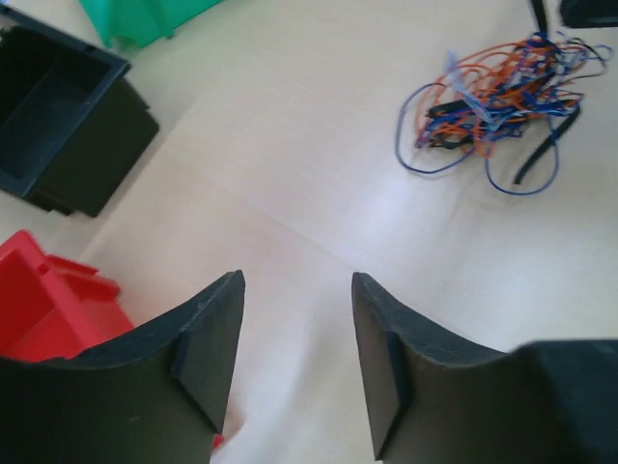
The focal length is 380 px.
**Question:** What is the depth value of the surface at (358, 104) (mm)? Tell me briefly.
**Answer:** About 329 mm from the camera.

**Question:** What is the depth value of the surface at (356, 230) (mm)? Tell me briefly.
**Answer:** About 296 mm from the camera.

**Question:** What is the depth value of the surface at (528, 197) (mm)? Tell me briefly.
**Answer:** About 291 mm from the camera.

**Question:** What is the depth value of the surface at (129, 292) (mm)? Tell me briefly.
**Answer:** About 298 mm from the camera.

